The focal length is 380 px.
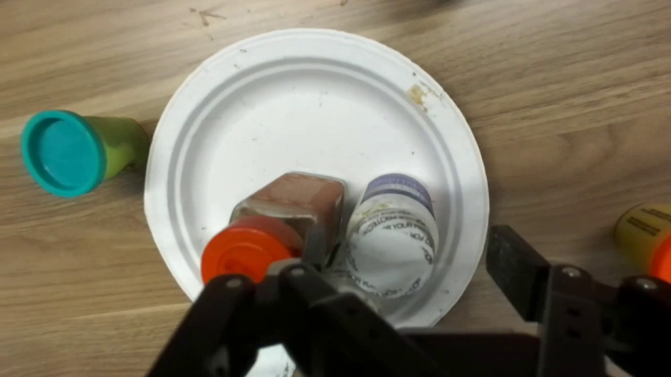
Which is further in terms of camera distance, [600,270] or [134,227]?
[134,227]

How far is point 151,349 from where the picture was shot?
317 millimetres

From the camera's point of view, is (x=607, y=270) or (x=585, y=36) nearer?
(x=585, y=36)

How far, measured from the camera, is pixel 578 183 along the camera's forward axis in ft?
0.75

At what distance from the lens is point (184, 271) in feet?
0.88

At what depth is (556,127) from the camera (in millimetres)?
222

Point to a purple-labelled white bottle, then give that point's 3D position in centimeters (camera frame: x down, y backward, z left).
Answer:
(392, 233), at (1.8, -16.5, -2.4)

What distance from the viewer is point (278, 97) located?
0.24m

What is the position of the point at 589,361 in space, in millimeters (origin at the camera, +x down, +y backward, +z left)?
(34, -77, -50)

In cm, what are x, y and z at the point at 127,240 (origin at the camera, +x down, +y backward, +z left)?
(3.8, -29.3, 16.0)

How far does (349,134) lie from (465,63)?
7.9cm

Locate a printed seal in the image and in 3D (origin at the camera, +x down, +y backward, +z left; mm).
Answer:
(388, 264), at (32, -168, -22)

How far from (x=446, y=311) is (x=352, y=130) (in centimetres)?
12.9

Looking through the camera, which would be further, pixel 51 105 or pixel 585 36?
pixel 51 105

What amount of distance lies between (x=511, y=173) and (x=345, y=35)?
0.418 ft

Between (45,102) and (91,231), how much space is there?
99 millimetres

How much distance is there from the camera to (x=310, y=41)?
213 millimetres

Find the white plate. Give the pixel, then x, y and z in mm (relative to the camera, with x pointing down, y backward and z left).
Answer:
(320, 120), at (-44, -243, 11)

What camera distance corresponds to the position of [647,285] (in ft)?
0.36

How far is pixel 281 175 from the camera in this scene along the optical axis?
0.24m
